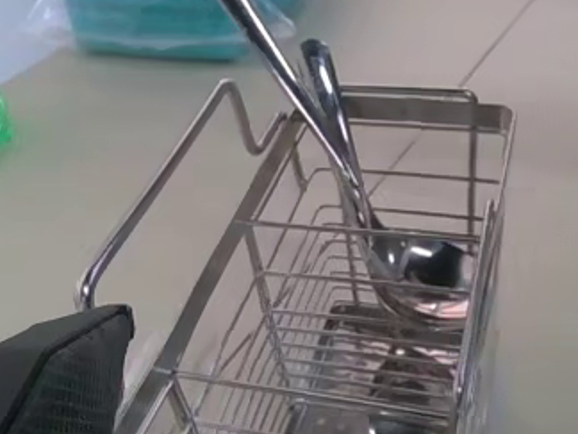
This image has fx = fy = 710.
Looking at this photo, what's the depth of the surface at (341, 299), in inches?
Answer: 13.9 inches.
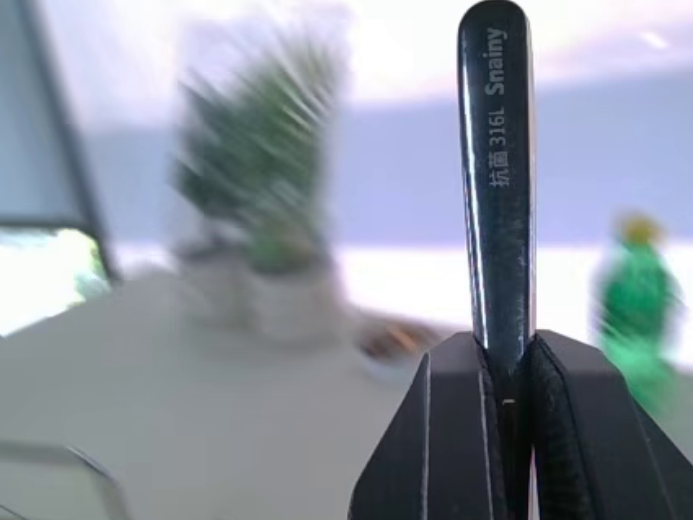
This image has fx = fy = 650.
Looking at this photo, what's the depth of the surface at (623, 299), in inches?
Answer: 20.2 inches.
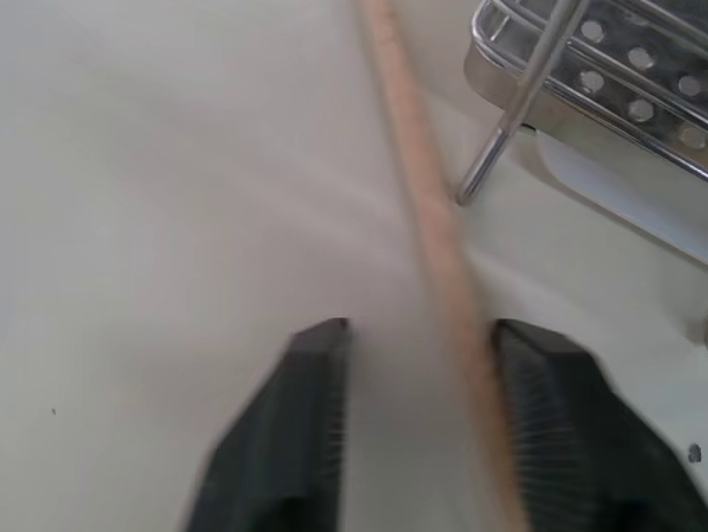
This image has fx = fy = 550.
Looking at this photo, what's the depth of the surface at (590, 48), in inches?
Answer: 3.6 inches.
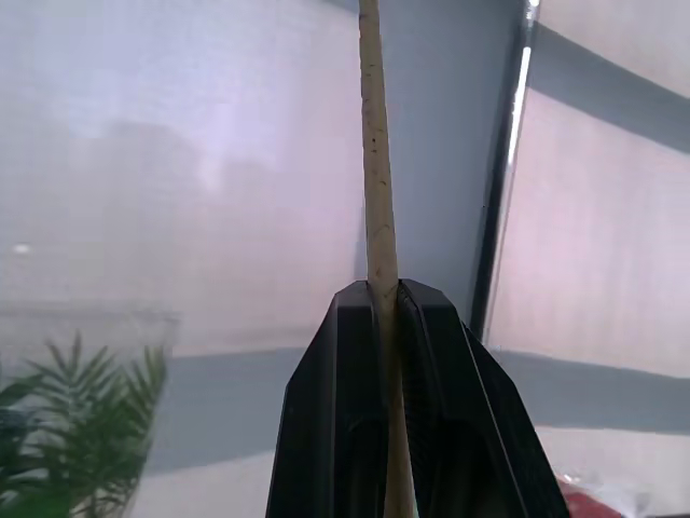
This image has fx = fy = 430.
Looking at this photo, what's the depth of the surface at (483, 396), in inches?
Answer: 2.5 inches.
